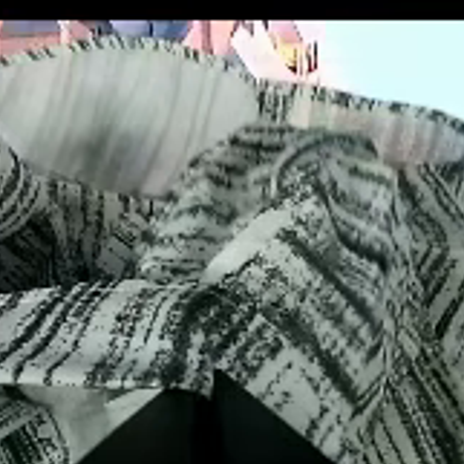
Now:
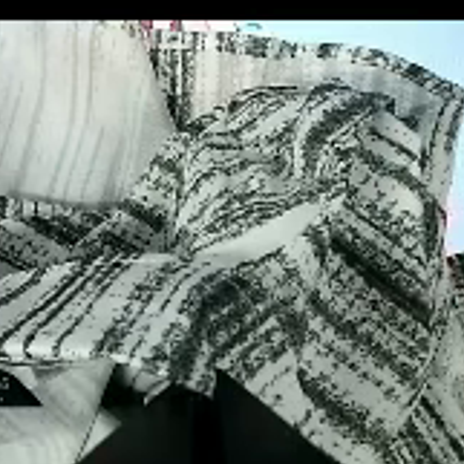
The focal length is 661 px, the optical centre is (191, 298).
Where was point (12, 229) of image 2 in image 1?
[133, 219]
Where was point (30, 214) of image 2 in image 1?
[146, 211]
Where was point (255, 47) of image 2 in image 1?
[340, 99]
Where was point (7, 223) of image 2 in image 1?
[129, 215]
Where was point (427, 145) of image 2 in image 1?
out of view
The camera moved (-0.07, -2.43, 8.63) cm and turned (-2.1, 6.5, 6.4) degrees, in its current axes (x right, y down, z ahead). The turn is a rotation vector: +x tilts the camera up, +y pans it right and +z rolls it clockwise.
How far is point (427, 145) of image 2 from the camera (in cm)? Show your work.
In image 1: out of view, so can't triangulate
Depth by eye ≈ 30.9 cm
